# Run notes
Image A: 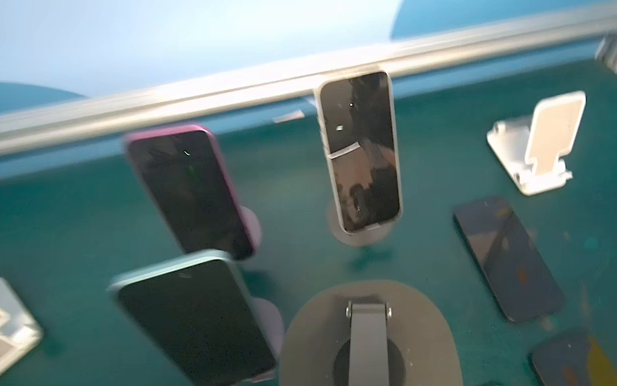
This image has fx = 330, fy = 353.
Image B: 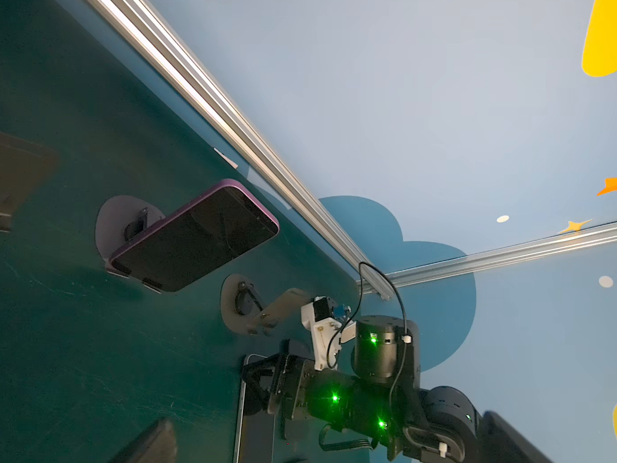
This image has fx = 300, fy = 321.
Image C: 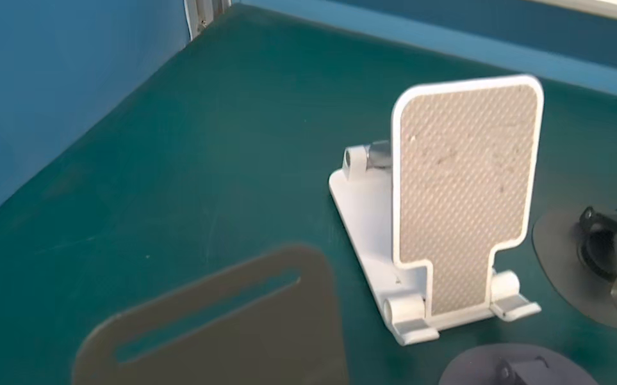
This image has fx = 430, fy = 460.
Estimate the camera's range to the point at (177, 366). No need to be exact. Approximately 89 mm.
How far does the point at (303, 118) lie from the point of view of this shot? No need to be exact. Approximately 309 mm.
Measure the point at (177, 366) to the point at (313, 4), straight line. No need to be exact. Approximately 377 mm.
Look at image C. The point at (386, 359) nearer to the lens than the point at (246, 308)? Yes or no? No.
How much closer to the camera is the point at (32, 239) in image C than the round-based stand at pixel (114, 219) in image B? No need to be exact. 87 mm.
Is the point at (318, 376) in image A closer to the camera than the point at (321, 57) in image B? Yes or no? Yes.
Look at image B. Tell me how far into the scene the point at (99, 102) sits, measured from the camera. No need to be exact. Approximately 337 mm.
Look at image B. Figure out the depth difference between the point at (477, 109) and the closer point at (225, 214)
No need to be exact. Approximately 171 mm.
